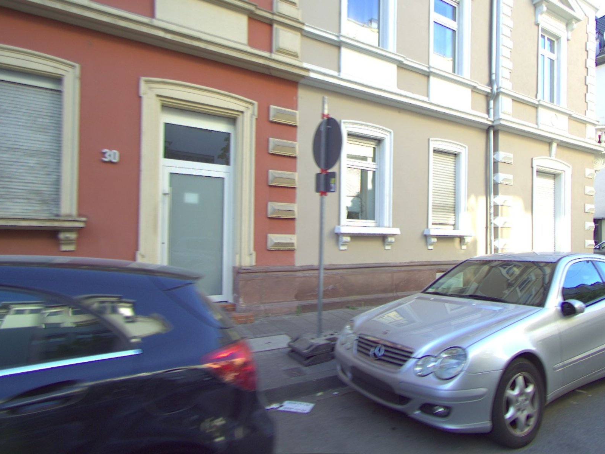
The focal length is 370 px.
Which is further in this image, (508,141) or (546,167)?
(546,167)

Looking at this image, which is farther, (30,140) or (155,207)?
(155,207)

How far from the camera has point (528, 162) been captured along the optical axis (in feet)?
32.5

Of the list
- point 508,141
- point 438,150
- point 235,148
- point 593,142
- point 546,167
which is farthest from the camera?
point 593,142

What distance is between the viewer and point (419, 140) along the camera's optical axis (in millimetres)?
8275

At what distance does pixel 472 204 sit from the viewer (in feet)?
29.9

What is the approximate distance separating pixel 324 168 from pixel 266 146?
2.36m

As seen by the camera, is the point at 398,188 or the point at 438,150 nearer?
the point at 398,188

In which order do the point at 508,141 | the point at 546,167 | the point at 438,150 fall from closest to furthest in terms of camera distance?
the point at 438,150
the point at 508,141
the point at 546,167

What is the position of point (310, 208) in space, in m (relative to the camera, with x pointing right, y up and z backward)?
(0.15, 0.33, -6.92)

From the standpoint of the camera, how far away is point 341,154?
7266 mm

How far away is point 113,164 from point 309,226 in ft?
10.8

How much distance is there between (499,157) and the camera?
9267 mm

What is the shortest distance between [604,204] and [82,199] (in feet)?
88.3

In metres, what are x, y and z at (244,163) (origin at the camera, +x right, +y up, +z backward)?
(-0.95, 1.01, -6.27)

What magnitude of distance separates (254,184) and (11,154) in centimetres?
324

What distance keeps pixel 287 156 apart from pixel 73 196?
3.30 meters

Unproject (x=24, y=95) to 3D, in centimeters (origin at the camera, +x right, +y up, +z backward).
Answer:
(-362, 164, -507)

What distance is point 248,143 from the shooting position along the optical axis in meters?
6.30

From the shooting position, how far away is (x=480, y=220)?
30.4 feet

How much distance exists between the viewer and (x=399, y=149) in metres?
7.96

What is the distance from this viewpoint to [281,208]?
6544 mm

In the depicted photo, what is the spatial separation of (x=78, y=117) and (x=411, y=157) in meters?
6.19
